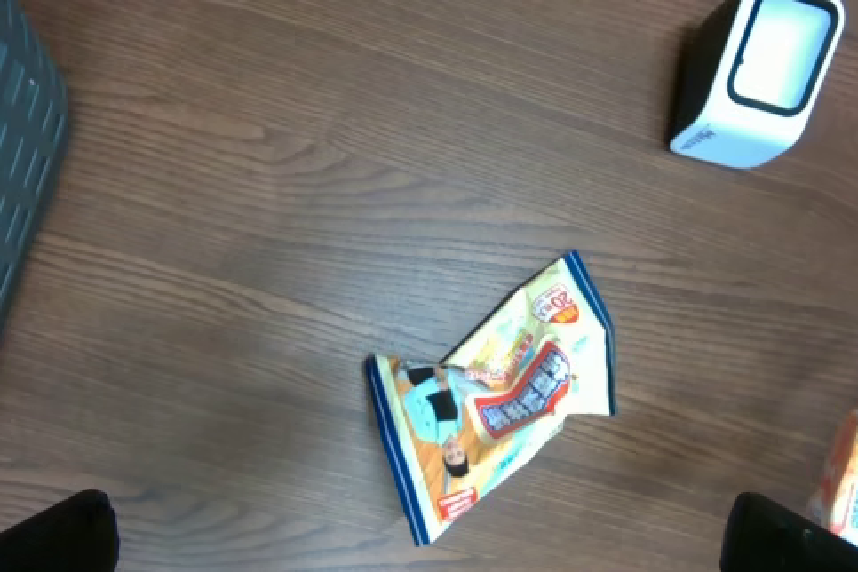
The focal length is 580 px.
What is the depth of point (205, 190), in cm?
43.6
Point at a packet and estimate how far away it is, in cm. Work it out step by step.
Pixel: (473, 409)
Opposite edges: (389, 456), (614, 337)
Size in pixels = √((614 − 389)² + (456 − 337)²) = 255 px
Actual size ≈ 19.6 cm
Depth = focal length × actual size ÷ size in pixels = 580 × 19.6 ÷ 255 = 44.6 cm
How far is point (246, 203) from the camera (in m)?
0.441
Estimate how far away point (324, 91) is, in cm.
45.3
